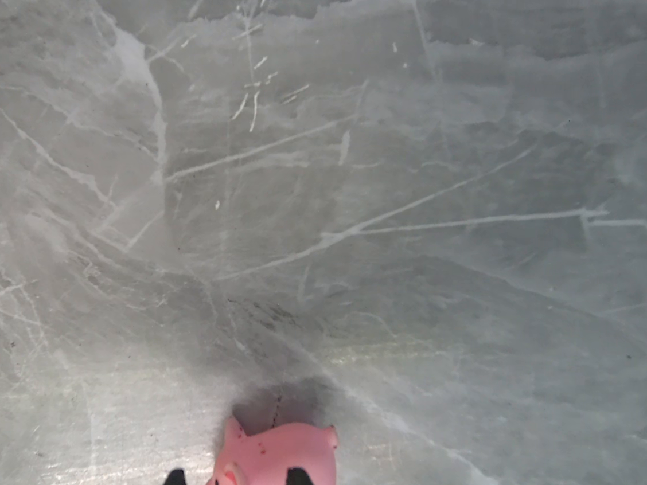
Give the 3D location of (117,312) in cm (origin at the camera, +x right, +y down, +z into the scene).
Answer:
(-7.7, 2.5, 13.1)

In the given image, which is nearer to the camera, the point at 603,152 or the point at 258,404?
the point at 258,404

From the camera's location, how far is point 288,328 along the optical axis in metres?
0.143

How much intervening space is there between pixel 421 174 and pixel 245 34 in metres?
0.078

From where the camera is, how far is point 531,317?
0.520 feet

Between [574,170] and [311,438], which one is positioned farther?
[574,170]

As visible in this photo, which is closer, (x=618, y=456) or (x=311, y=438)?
(x=311, y=438)

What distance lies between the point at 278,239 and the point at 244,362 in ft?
0.148

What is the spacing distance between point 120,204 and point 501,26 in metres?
0.146

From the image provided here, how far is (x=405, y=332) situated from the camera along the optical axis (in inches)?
5.93

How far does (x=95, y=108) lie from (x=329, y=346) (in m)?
0.119

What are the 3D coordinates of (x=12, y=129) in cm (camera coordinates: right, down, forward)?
(-11.4, -4.0, 12.4)

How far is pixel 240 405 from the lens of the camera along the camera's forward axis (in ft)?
0.460

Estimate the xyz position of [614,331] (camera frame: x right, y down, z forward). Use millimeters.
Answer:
(100, 31, 164)

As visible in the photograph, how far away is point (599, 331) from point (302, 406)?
10.9 centimetres

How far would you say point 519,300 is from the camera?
158 millimetres

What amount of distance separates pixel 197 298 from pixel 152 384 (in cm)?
3.5

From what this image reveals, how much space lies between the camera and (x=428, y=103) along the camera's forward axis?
15.1cm

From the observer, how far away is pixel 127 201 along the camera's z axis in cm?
13.1

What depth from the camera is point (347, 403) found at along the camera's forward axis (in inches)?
5.80

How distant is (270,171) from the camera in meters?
0.141
